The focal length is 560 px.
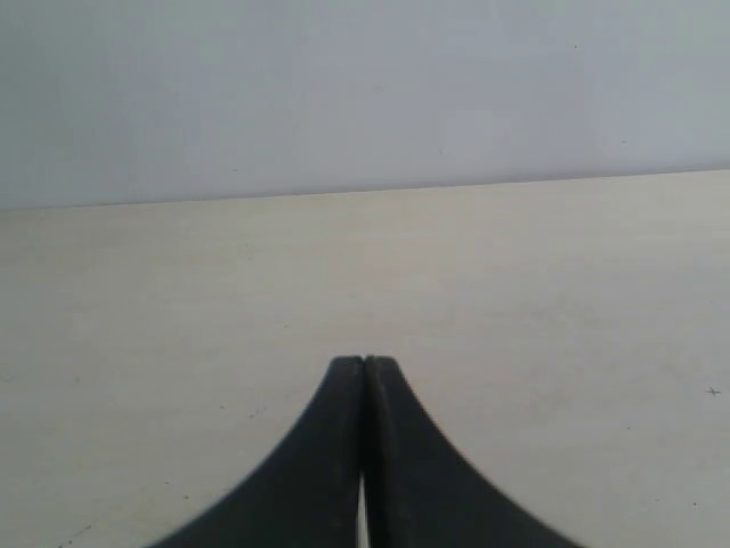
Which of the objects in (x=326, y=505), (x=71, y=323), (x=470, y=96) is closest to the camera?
(x=326, y=505)

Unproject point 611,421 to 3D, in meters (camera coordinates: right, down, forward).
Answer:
(0.162, 0.112, 0.368)

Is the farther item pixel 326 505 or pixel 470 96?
pixel 470 96

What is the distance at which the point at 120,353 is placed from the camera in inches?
17.03

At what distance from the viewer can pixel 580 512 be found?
311 millimetres

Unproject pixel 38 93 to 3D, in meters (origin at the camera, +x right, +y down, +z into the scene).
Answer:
(-0.344, -0.165, 0.601)

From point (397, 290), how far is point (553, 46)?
35.5 centimetres

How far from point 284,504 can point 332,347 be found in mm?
371

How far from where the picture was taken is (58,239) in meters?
0.600

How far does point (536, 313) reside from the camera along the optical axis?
1.548 ft

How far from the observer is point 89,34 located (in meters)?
0.574

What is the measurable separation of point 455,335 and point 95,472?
265mm

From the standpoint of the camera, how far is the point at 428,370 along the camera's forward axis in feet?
1.348

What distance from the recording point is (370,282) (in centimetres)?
51.4

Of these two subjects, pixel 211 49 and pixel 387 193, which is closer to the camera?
pixel 211 49

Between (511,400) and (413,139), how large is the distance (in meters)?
0.386

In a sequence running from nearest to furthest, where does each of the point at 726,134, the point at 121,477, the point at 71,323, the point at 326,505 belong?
the point at 326,505, the point at 121,477, the point at 71,323, the point at 726,134

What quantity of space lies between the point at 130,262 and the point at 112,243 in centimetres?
5.0

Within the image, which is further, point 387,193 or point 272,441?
point 387,193

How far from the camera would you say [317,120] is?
656mm

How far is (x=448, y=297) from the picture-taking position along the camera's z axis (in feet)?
1.615

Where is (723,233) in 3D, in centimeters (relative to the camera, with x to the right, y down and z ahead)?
(37.8, -1.6, 59.5)

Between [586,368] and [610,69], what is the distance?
41.4 centimetres
